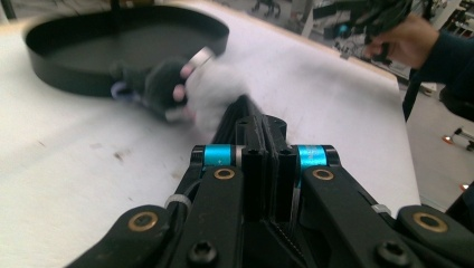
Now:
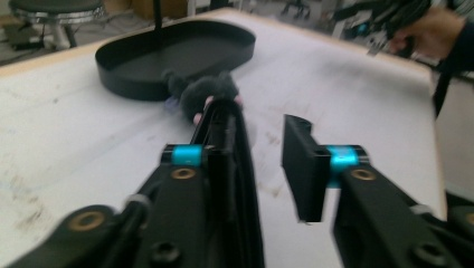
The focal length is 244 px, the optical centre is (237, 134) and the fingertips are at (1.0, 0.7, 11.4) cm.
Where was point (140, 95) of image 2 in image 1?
[84, 89]
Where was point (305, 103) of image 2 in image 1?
[283, 106]
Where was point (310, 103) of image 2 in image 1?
[288, 106]
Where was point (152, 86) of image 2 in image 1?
[101, 78]
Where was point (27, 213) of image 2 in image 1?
out of view
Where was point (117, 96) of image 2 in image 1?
[54, 89]
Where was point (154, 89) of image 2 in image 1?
[103, 83]
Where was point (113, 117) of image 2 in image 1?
[46, 116]
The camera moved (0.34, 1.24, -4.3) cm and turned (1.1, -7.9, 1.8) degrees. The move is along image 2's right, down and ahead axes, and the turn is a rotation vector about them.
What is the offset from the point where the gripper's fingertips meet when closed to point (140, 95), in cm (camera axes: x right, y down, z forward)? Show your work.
Same point in image 1: (84, 89)
Lens distortion: small
With the camera's turn undone = (84, 89) rotated by (-1.1, 7.9, -1.8) degrees = (127, 101)
Shift in x = 127 - 140 = -13 px
Pixels from centre = 127 - 237 = -110 px
Depth = (focal length * move right - pixels from centre * move ahead) / shift = (244 * 0.34 - (-110) * (-4.3)) / (-13) = (82.96 - 473) / (-13) = -390.04 / (-13) = 30.0 cm
Right of the camera = (x - centre x) * depth / focal length = (140 - 237) * 30.0 / 244 = -11.9 cm
Down from the camera = (y - centre y) * depth / focal length = (95 - 134) * 30.0 / 244 = -4.8 cm
Offset = (right, down, depth) - fingertips = (-11.9, -4.8, 30.0) - (1.0, 0.7, 11.4) = (-12.9, -5.5, 18.6) cm
If I closed now, would that point be between the fingertips? no
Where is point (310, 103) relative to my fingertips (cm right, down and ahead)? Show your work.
Same point in image 1: (288, 106)
Lens distortion: small
With the camera's turn undone = (288, 106) rotated by (-1.1, 7.9, -1.8) degrees = (323, 108)
Shift in x = 323 - 310 = 13 px
Pixels from centre = 323 - 237 = 86 px
Depth = (focal length * move right - pixels from centre * move ahead) / shift = (244 * 0.34 - 86 * (-4.3)) / 13 = (82.96 - (-369.8)) / 13 = 452.76 / 13 = 34.8 cm
Right of the camera = (x - centre x) * depth / focal length = (310 - 237) * 34.8 / 244 = 10.4 cm
Down from the camera = (y - centre y) * depth / focal length = (103 - 134) * 34.8 / 244 = -4.4 cm
Offset = (right, down, depth) - fingertips = (10.4, -4.4, 34.8) - (1.0, 0.7, 11.4) = (9.4, -5.1, 23.4) cm
If I closed now, would that point be between the fingertips? no
